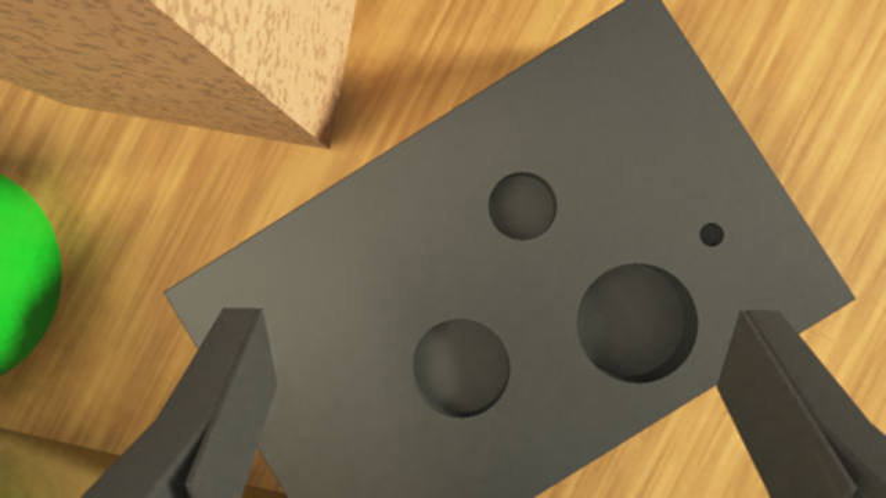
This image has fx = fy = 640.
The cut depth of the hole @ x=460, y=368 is 0.7 centimetres.
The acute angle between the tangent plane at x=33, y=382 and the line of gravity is 90 degrees.
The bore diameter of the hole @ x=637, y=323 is 3.5 centimetres.
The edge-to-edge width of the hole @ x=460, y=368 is 2.9 centimetres.
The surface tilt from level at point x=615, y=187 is 0 degrees.
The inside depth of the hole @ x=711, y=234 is 0.7 centimetres.
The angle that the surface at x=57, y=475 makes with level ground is 90 degrees.
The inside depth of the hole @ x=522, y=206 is 0.9 centimetres.
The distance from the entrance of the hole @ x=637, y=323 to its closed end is 1.2 centimetres.
